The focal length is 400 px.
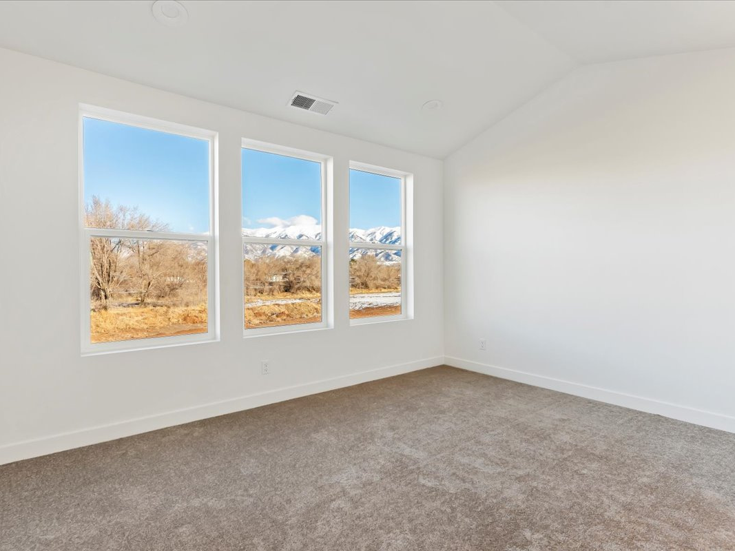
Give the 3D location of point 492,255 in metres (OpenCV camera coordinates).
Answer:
(1.44, -0.23, 4.60)

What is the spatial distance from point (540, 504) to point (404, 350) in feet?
9.03

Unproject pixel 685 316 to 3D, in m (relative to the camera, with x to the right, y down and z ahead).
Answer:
(2.57, 0.33, 3.21)

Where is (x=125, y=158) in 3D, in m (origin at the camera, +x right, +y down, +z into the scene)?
(-1.89, -0.91, 3.10)

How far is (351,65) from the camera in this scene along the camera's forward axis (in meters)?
3.20

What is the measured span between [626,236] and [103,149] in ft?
14.4

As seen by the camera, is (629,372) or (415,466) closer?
(415,466)

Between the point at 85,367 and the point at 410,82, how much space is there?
135 inches

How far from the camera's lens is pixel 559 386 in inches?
157

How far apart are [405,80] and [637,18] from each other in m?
1.72

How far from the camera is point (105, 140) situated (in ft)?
9.89

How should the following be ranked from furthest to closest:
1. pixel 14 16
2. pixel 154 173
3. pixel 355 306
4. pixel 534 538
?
1. pixel 355 306
2. pixel 154 173
3. pixel 14 16
4. pixel 534 538

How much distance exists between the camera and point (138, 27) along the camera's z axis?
255cm

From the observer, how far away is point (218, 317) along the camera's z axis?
11.1 feet

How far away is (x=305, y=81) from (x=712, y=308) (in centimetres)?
370

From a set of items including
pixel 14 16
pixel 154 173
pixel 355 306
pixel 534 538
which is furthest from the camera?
pixel 355 306

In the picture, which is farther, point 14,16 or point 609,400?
point 609,400

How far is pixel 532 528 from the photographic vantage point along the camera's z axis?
1.86 m

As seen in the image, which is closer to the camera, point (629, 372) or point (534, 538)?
point (534, 538)

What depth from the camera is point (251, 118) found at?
3.56 m

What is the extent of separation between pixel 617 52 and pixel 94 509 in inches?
190

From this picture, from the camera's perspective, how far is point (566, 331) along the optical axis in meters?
3.95

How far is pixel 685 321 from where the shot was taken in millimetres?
3211
